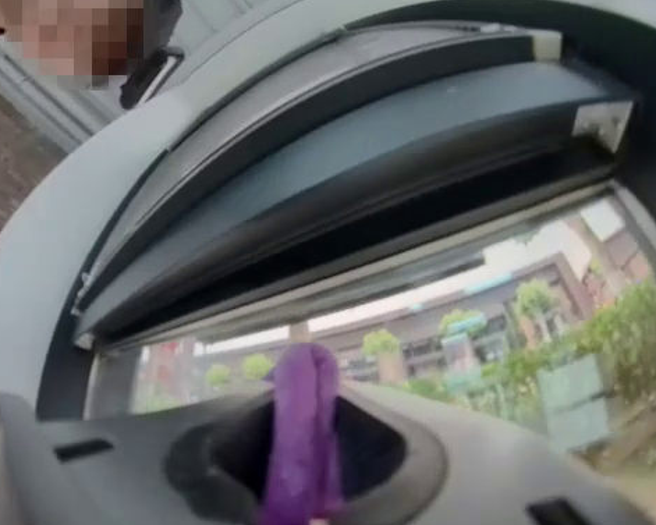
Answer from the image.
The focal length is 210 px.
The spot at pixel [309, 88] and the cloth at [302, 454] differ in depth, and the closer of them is the cloth at [302, 454].
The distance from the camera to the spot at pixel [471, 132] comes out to 76 mm.
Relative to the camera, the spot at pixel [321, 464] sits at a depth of 70 mm.
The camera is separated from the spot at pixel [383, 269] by 136 mm.
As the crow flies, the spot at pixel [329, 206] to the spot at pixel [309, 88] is 91 mm.
